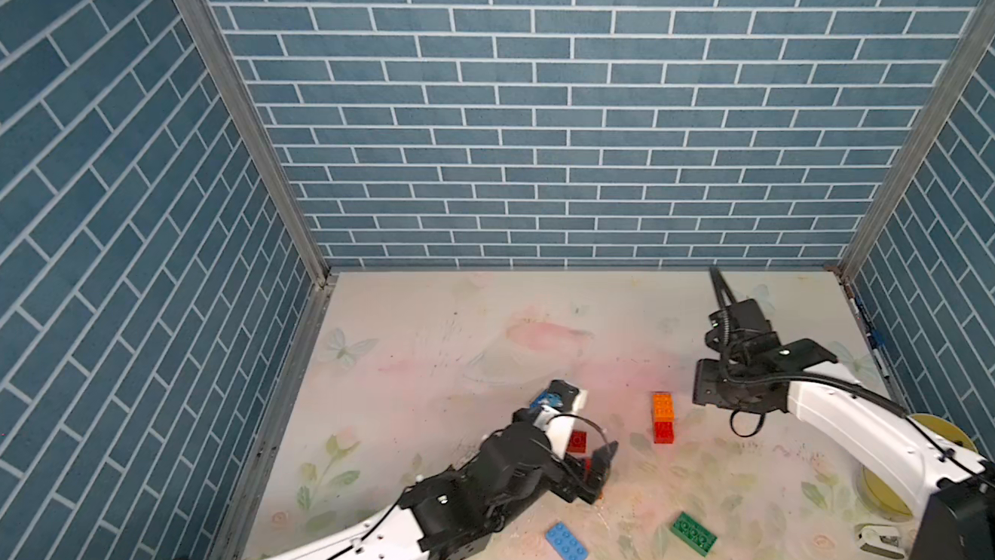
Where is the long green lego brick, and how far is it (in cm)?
(702, 540), 85.1 cm
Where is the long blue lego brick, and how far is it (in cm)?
(559, 536), 85.3 cm
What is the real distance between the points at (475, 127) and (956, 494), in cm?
87.8
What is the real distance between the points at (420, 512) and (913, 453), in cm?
46.3
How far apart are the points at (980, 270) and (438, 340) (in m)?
0.955
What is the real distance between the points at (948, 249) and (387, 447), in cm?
102.4
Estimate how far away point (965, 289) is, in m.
0.919
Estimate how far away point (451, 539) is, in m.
0.535
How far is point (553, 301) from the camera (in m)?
1.188
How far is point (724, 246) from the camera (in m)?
1.227
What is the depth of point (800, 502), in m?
0.909
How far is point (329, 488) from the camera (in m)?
0.924
